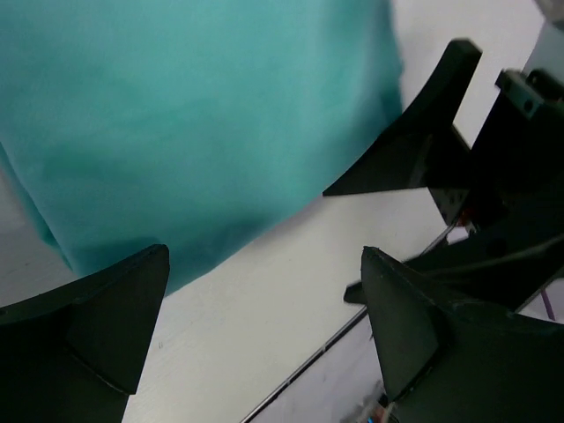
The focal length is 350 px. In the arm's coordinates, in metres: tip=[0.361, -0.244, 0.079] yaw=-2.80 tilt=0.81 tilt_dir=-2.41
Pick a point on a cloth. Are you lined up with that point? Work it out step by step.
Cloth: pixel (181, 123)
Spot straight below the gripper: (204, 212)
Offset right in the picture ≈ -0.002 m
Offset up in the picture ≈ 0.045 m
Picture right, in the arm's axes = (cos(yaw), sin(yaw)) = (cos(-2.80), sin(-2.80)) = (-0.942, -0.335)
Picture up, in the arm's axes = (-sin(yaw), cos(yaw)) = (0.335, -0.942)
Move = offset right · picture right + offset up · picture up = -0.002 · (-0.942, -0.335) + 0.045 · (0.335, -0.942) = (0.017, -0.042) m
New position = tip + move = (0.361, -0.244) + (0.017, -0.042) = (0.378, -0.286) m
Length of the move = √(0.017² + (-0.042)²) = 0.045 m
Lined up (within 0.02 m)? 0.045 ≥ 0.02, so no
